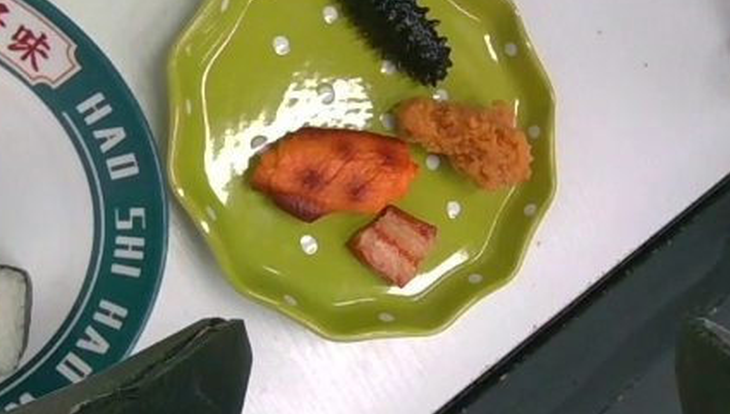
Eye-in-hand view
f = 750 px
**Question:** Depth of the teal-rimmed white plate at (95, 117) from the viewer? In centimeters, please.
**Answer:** Approximately 31.4 centimeters.

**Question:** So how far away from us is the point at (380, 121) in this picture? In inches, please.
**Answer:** 14.4 inches from the camera.

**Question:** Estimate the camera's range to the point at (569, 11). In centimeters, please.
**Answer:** Roughly 42.1 centimeters.

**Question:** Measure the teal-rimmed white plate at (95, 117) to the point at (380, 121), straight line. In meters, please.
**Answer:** It comes to 0.126 meters.

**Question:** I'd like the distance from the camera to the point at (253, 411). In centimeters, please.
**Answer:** Depth: 35.0 centimeters.

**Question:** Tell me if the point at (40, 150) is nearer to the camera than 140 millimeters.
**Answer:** no

